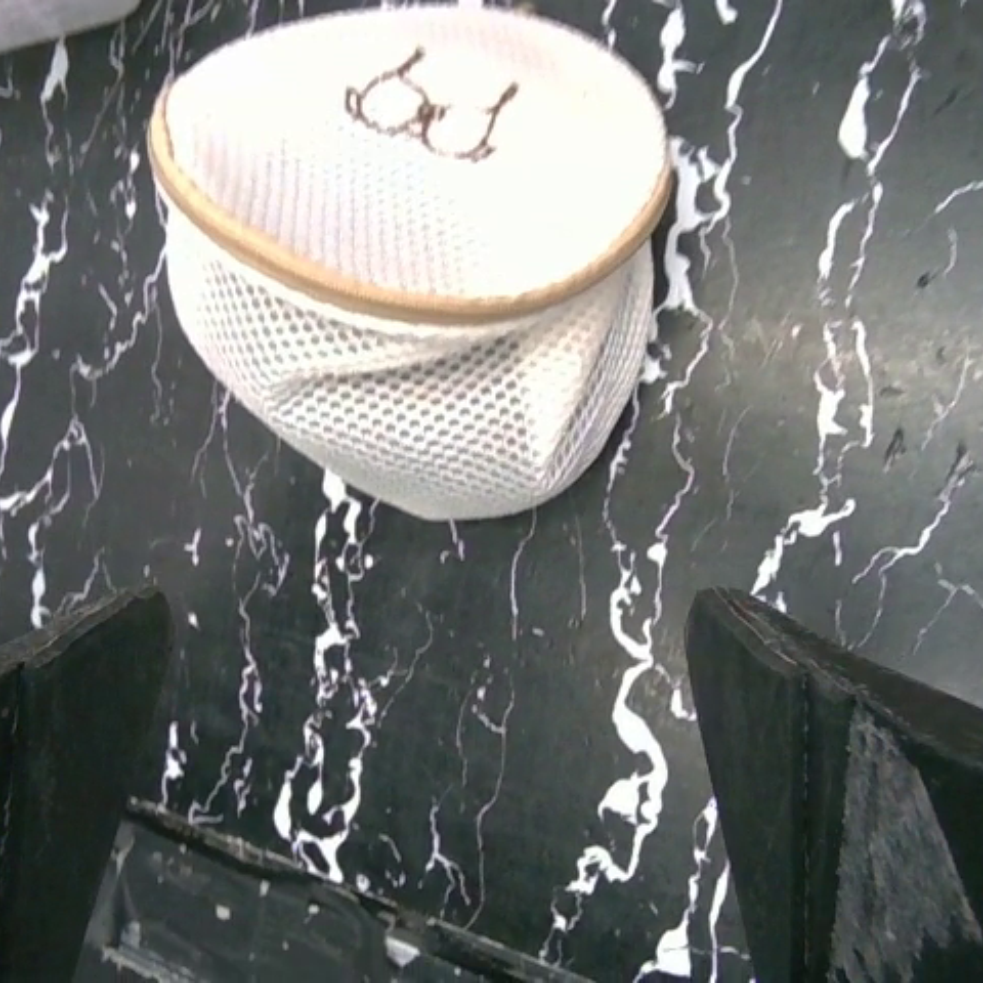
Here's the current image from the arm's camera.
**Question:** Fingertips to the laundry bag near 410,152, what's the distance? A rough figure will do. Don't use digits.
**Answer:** Seven inches

